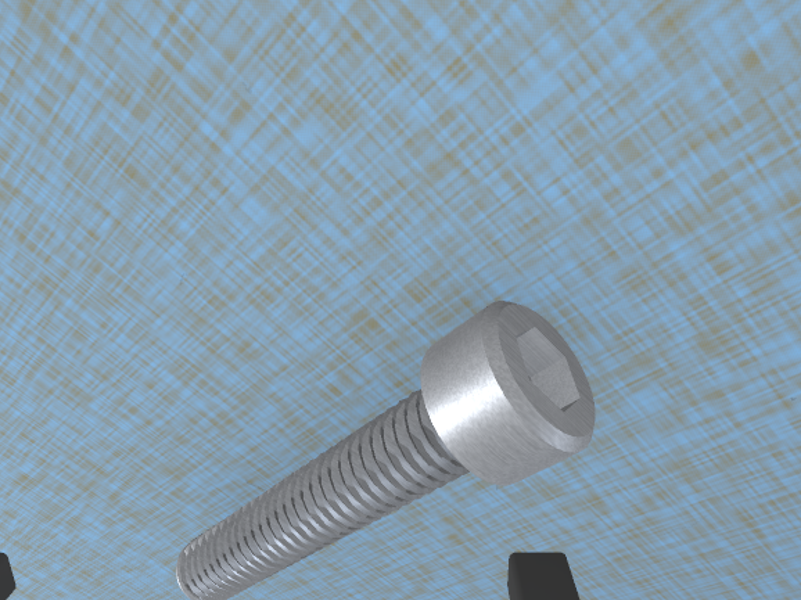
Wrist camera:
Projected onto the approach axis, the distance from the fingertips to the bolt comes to 0.029 meters.
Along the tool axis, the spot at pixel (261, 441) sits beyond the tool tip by 0.068 meters.
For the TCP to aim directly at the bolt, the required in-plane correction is 0.022 meters to the right and 0.003 meters up.
